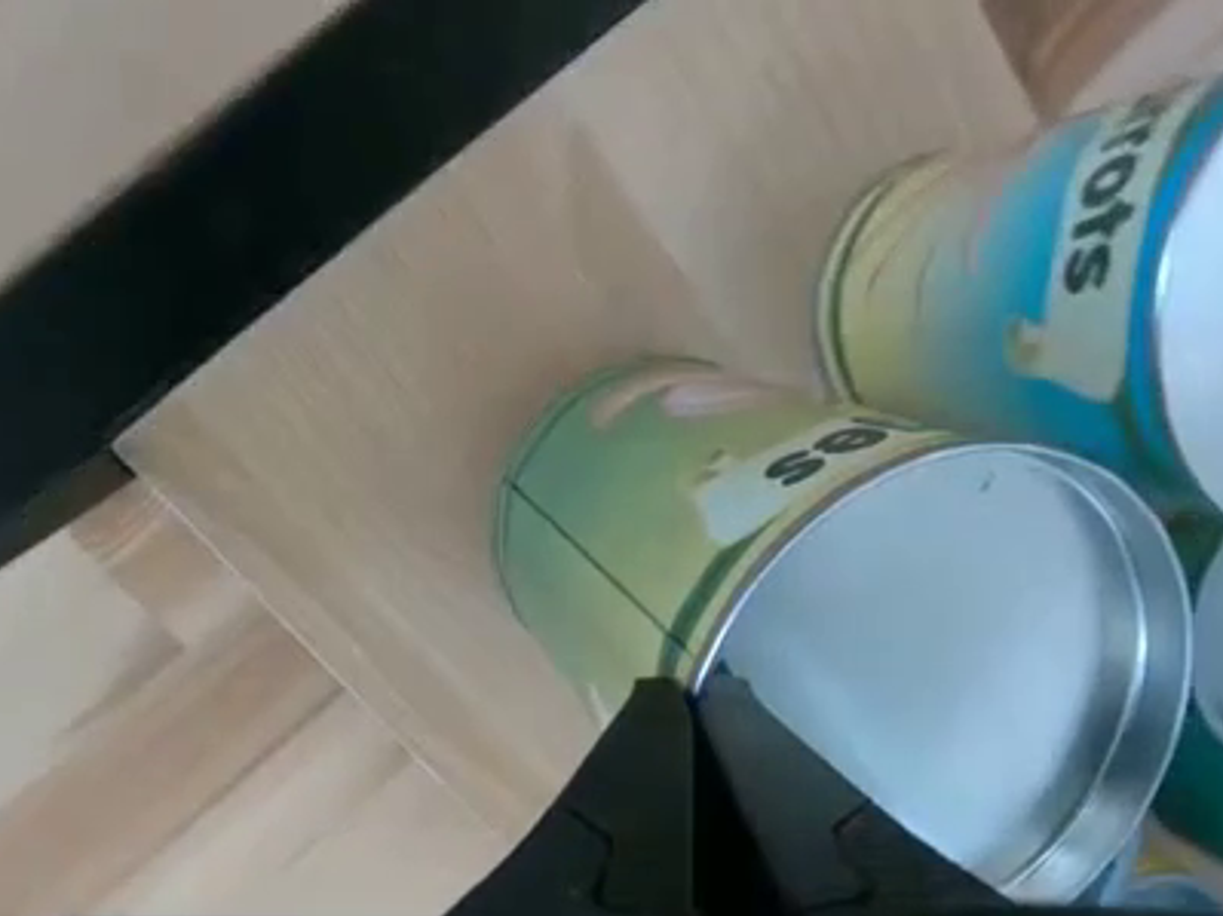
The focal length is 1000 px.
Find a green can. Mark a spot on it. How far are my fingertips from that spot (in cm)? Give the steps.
Where the fingertips would meet: pixel (672, 727), depth ~ 10.9 cm
Green can: pixel (918, 577), depth ~ 12.9 cm
Forward = object depth - fingertip depth = 12.9 - 10.9 = 2.0 cm
Right of the fingertips ~ 3.4 cm
Down from the fingertips ~ -1.6 cm
Straight-line distance = sqrt(forward**2 + right**2 + down**2) = sqrt(2.0**2 + 3.4**2 + (-1.6)**2) = 4.3 cm
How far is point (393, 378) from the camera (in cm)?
18.8
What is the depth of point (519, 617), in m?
0.19
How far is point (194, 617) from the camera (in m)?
0.24
